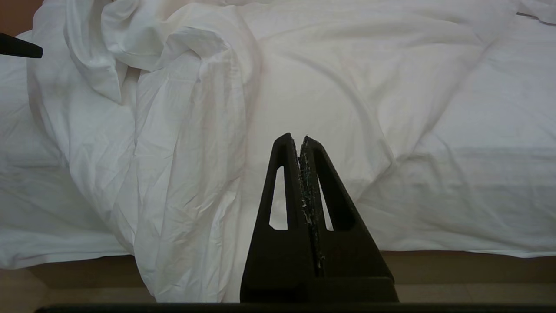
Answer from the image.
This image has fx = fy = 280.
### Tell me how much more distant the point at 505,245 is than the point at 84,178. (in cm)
That's about 18.3 cm.

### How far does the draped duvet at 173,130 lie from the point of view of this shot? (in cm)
It's about 33.4 cm away.

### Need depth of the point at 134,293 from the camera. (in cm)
Approximately 79.6 cm.

